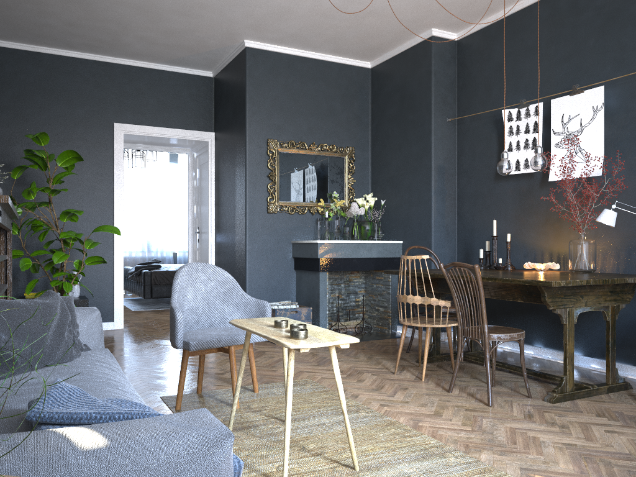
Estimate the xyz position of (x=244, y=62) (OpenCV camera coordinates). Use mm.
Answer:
(-755, -1897, 5650)

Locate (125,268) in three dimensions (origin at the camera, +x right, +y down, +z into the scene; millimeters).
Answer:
(-3329, 359, 9538)

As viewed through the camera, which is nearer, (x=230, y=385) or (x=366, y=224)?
(x=230, y=385)

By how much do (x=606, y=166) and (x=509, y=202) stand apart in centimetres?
94

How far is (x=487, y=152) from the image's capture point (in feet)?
16.7

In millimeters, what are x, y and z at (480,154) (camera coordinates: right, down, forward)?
(1522, -865, 5160)

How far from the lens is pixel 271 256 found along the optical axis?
573cm

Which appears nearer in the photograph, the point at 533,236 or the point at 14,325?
the point at 14,325

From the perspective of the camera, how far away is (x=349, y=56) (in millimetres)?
6036

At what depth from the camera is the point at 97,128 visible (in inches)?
237

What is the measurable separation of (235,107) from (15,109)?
223cm

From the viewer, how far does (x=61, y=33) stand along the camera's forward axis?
540 centimetres

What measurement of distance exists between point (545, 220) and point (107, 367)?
3.57 m

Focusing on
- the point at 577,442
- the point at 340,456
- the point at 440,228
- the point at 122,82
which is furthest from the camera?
the point at 122,82

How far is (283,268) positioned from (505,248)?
2230mm

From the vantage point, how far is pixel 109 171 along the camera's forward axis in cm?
608

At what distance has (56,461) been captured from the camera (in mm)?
847

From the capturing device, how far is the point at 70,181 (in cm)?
590

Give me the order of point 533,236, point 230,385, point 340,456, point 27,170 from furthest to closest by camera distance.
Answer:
point 27,170 → point 533,236 → point 230,385 → point 340,456

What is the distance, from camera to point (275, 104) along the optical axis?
575cm

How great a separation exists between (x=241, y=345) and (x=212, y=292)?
0.38 meters

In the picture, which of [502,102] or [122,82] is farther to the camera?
[122,82]

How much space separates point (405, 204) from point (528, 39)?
1.89 m
